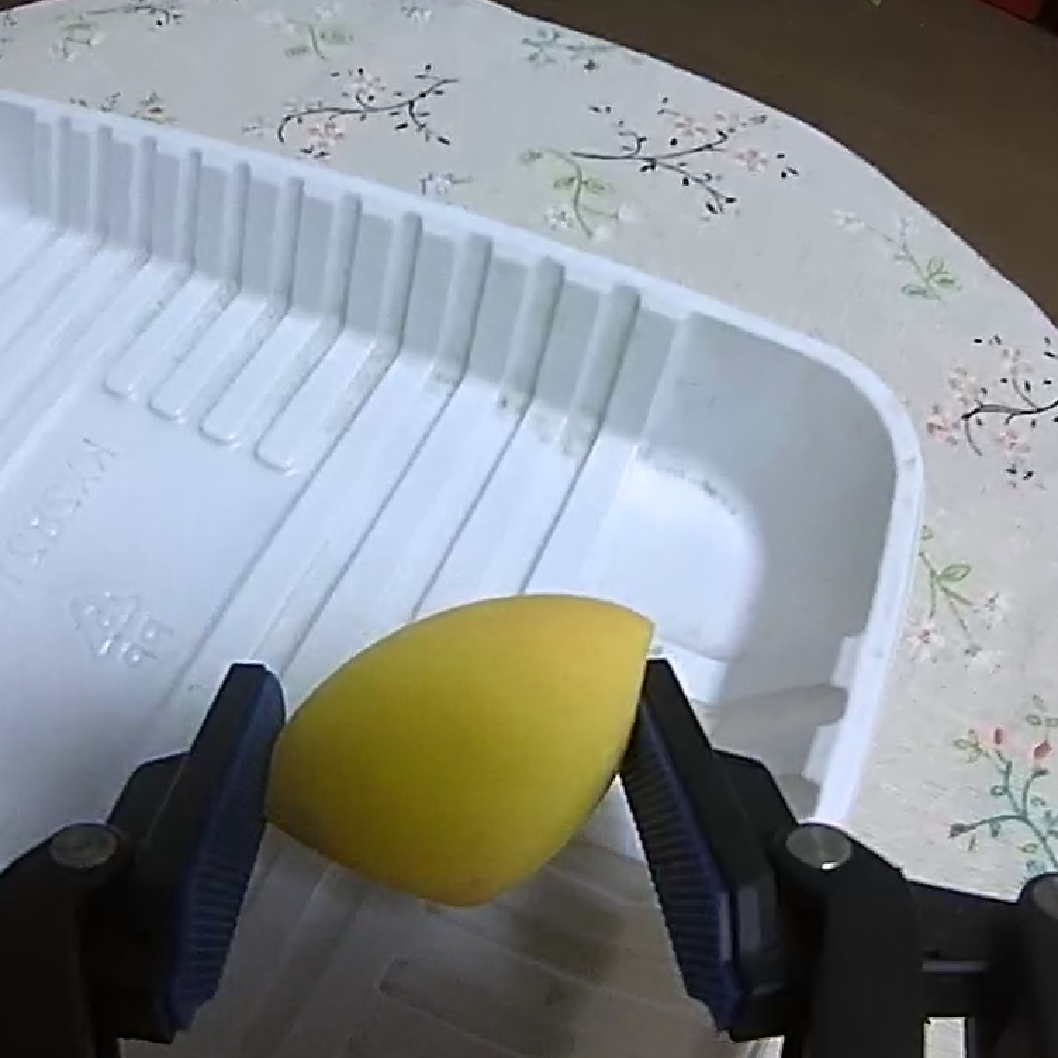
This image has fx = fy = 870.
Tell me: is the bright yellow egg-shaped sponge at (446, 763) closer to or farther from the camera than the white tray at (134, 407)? closer
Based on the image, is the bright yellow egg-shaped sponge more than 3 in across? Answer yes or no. no
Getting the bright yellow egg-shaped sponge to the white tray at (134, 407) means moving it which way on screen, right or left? left
